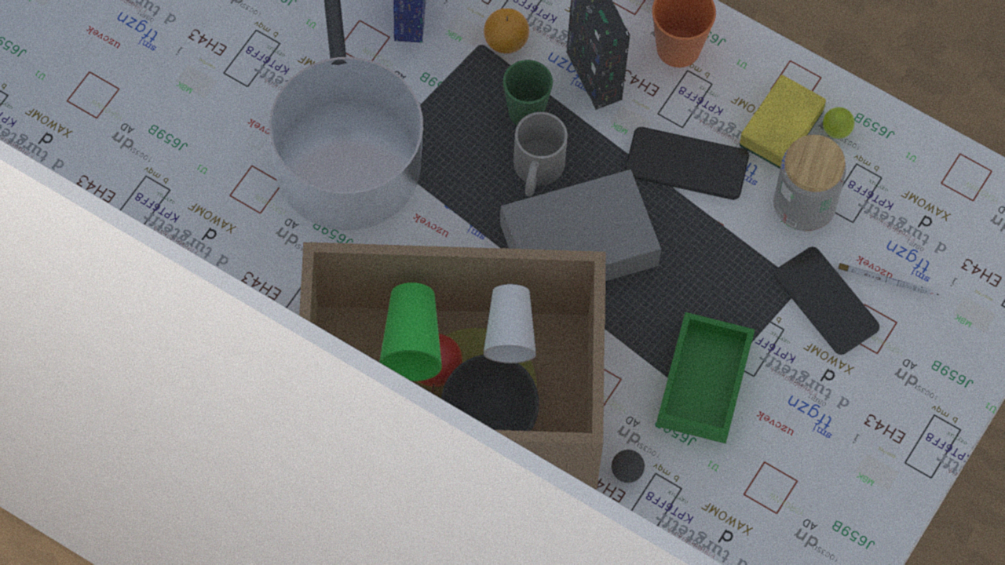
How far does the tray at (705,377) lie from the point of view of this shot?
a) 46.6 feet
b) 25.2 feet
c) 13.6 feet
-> c) 13.6 feet
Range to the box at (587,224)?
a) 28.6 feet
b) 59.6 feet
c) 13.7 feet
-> c) 13.7 feet
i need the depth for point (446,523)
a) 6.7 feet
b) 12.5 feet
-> b) 12.5 feet
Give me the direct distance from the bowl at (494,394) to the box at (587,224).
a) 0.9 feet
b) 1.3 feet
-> a) 0.9 feet
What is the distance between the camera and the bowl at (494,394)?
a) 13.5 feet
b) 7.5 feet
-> a) 13.5 feet
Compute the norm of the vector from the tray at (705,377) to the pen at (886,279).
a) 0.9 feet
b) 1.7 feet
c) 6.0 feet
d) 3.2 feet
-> a) 0.9 feet
